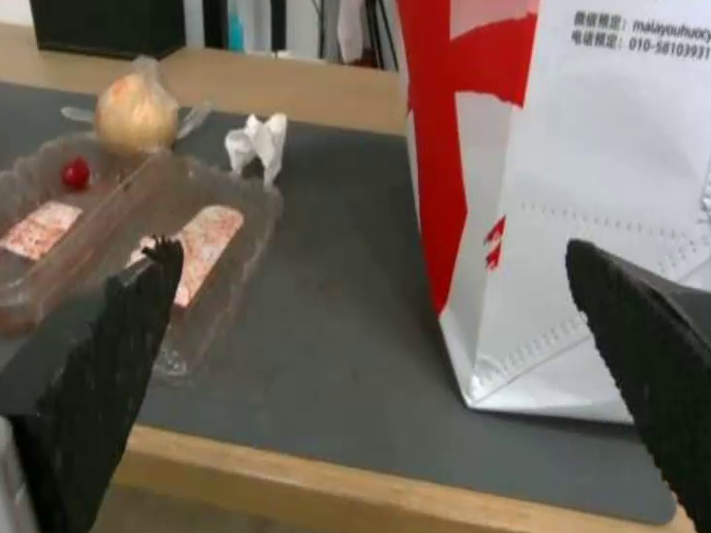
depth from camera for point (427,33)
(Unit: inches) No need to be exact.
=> 10 inches
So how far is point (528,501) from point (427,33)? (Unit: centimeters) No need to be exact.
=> 18 centimeters
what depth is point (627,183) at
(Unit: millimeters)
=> 218 millimeters
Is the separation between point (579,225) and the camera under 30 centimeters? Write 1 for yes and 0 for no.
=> 1
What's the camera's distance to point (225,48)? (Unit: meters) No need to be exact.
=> 1.04 meters
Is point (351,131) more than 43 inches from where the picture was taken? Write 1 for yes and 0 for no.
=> 0
